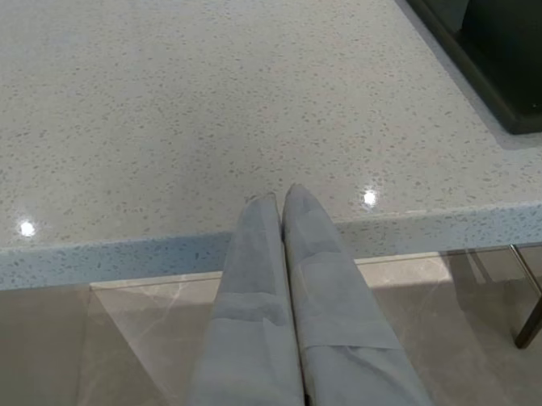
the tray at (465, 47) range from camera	439 millimetres
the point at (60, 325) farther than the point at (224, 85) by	633 millimetres
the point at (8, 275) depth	323 millimetres
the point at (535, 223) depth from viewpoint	349 millimetres
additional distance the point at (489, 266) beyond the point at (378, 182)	1039 millimetres
